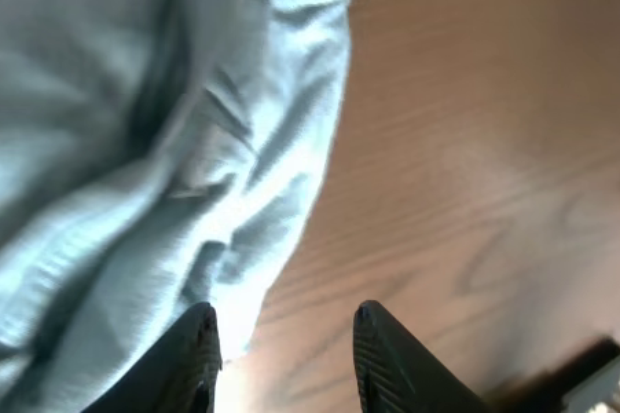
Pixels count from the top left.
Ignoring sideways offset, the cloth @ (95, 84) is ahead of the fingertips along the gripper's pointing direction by 3 inches.
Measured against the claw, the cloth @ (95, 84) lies left.
